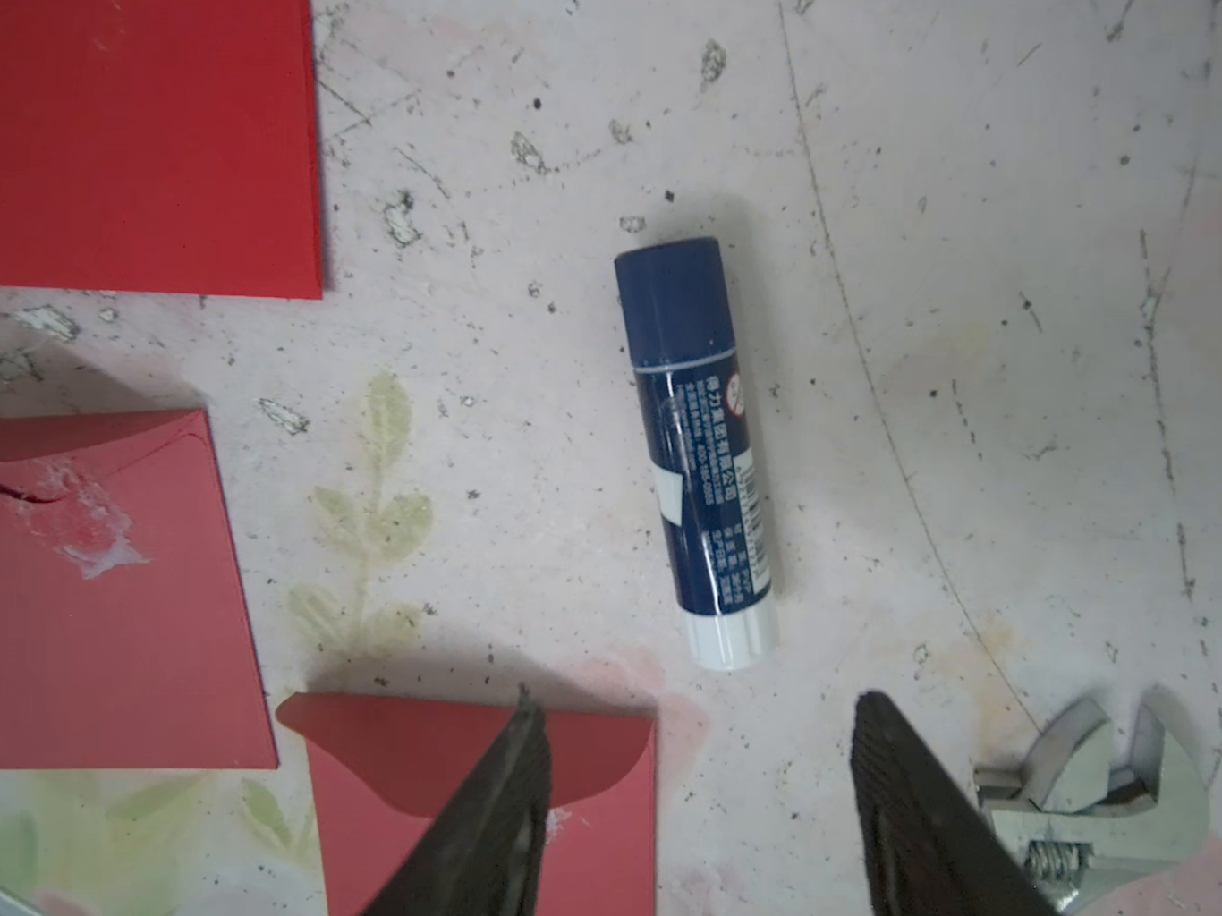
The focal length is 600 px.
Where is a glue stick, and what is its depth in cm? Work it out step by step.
Position in the image: (693, 451)
Edge pixels: (663, 243), (743, 668)
Span in pixels = √((743 − 663)² + (668 − 243)²) = 432 px
Actual span ≈ 9.7 cm
Depth = focal length × actual span / span in pixels = 600 × 9.7 / 432 = 13.5 cm
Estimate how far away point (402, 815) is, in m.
0.146
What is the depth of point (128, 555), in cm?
18.1
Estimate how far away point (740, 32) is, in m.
0.144
